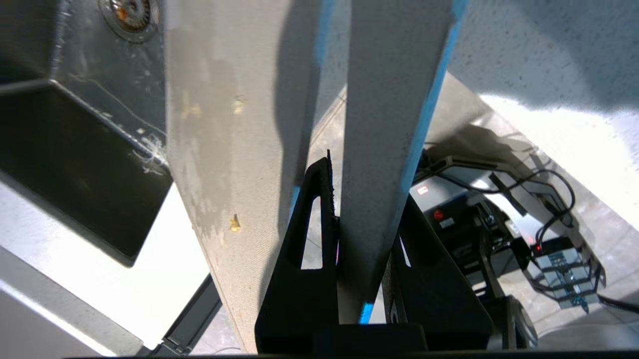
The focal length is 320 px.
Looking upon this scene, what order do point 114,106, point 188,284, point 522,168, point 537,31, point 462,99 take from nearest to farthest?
1. point 537,31
2. point 188,284
3. point 114,106
4. point 522,168
5. point 462,99

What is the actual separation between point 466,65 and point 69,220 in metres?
0.58

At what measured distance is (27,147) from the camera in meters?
0.54

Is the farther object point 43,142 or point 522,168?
point 522,168

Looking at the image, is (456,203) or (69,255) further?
(456,203)

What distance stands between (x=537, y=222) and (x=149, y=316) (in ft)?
3.15

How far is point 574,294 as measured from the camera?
909 millimetres

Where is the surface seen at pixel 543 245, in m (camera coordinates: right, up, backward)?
(0.632, -0.184, -0.906)

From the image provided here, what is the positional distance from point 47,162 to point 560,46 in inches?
28.17

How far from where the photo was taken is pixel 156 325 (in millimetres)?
533

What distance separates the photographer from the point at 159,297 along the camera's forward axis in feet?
1.61

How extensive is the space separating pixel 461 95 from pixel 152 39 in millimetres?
894

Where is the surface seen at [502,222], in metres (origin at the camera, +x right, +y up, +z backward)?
(0.548, -0.127, -0.964)

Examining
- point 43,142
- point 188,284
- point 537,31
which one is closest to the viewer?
point 537,31

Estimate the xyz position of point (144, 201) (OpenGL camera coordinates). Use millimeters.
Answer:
(-332, -40, -606)

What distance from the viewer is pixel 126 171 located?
62.4cm

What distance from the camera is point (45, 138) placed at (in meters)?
0.56

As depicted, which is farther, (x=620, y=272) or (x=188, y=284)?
(x=620, y=272)

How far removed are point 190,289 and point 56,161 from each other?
0.34 metres

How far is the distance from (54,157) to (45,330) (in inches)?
11.24

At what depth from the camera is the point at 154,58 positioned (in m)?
0.57

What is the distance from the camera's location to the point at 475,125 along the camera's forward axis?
1011 millimetres

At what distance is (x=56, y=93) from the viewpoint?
2.072 feet
